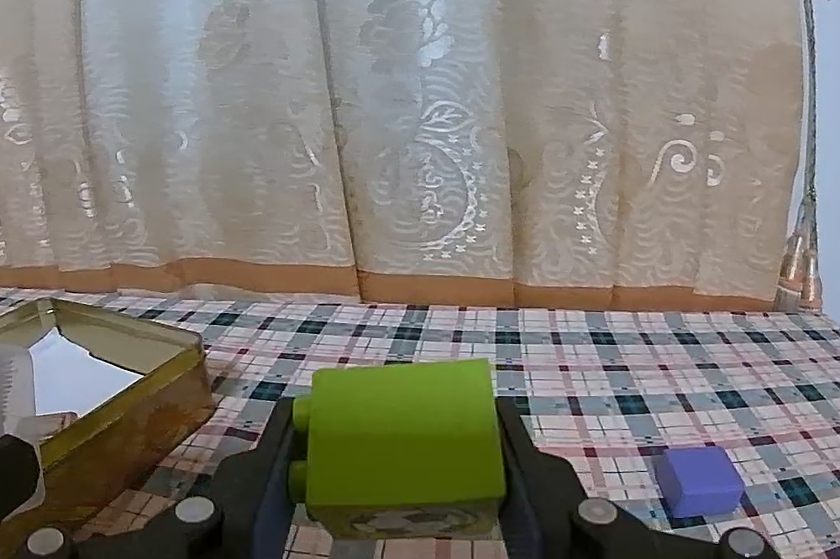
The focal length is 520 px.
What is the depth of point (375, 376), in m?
0.105
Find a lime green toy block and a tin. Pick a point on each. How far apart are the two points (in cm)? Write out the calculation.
Lime green toy block: at (403, 436), depth ≈ 9.7 cm
Tin: at (168, 415), depth ≈ 27.4 cm
Difference across the image ≈ 14.1 cm
Depth difference = 27.4 - 9.7 = 17.7 cm
Distance = √(difference across the image² + depth difference²) = √(14.1² + 17.7²) = 22.6 cm
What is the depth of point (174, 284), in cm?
52.8
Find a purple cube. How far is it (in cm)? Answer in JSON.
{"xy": [697, 482], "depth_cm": 21.3}
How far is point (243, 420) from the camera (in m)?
0.313
